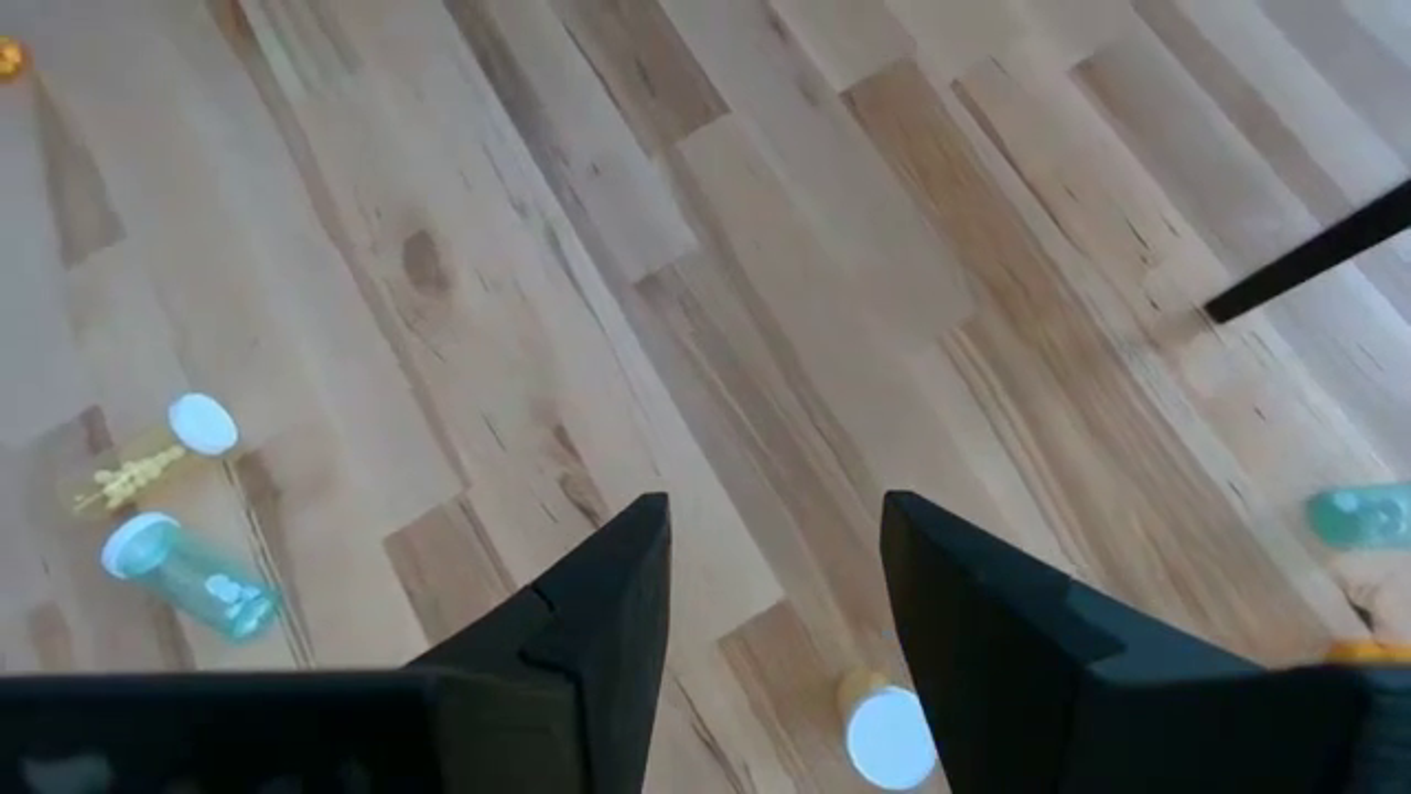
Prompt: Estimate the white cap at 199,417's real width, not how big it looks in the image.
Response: 27 millimetres

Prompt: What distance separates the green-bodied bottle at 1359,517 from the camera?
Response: 268 millimetres

